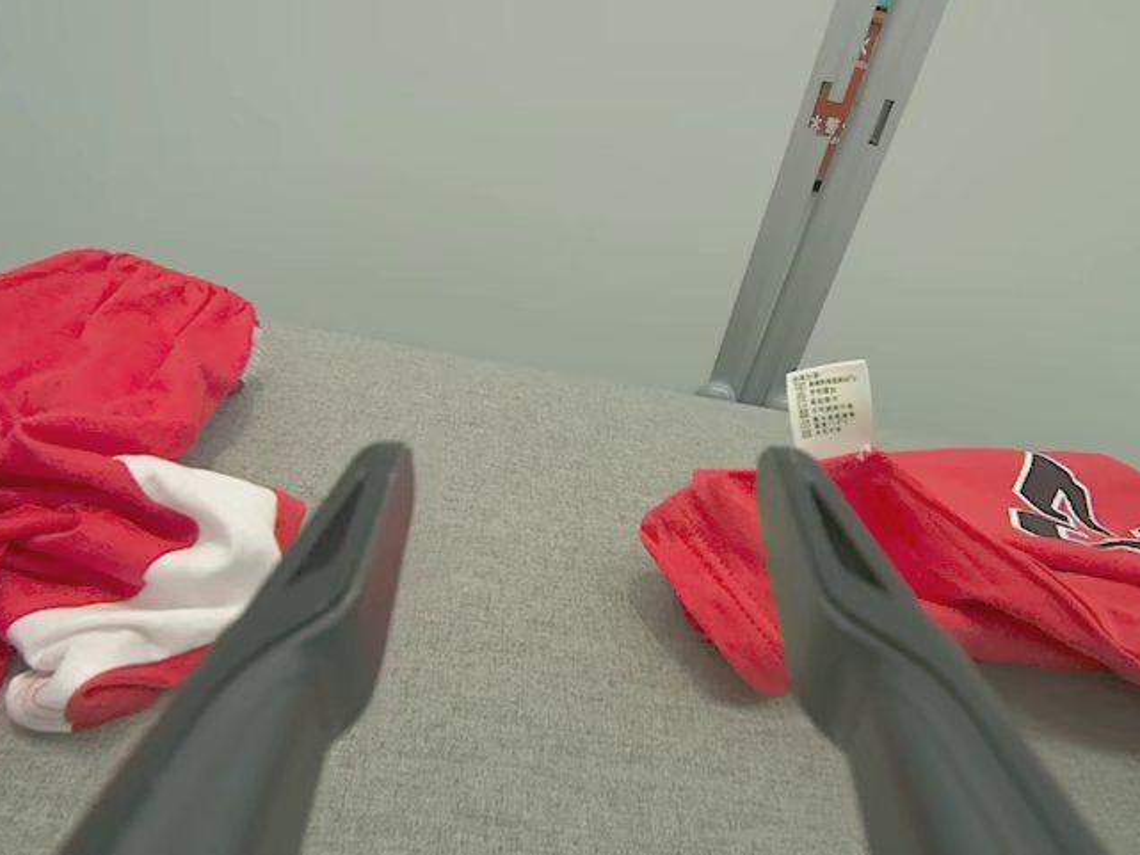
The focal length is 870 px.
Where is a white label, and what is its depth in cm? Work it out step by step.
Position in the image: (829, 390)
Endpoints: (826, 365), (834, 455)
Size in pixels = sqrt((834 - 826)**2 + (455 - 365)**2) = 90 px
Physical size ~ 2.9 cm
Distance from the camera = focal length * physical size / size in pixels = 870 * 2.9 / 90 = 28.0 cm
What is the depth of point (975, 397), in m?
0.782
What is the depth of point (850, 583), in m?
0.082
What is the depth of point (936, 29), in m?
0.631
